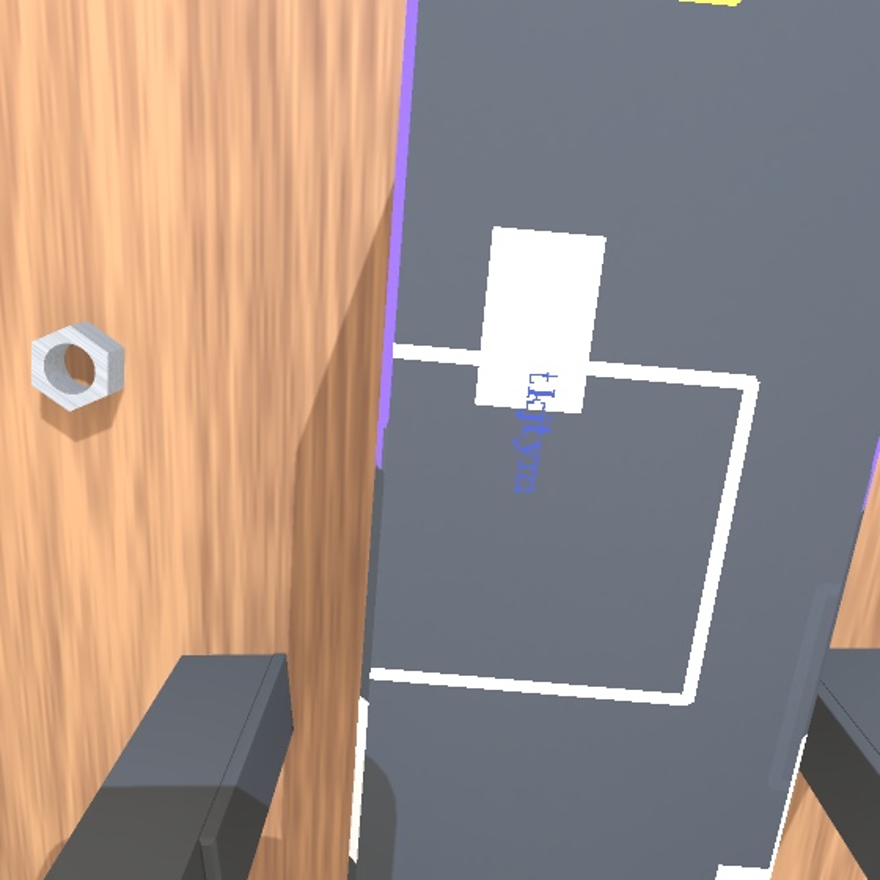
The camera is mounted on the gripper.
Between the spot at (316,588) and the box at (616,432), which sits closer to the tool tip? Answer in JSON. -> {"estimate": "spot at (316,588)"}
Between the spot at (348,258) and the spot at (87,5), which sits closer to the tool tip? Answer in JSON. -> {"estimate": "spot at (348,258)"}
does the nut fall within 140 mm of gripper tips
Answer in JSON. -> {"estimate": true}
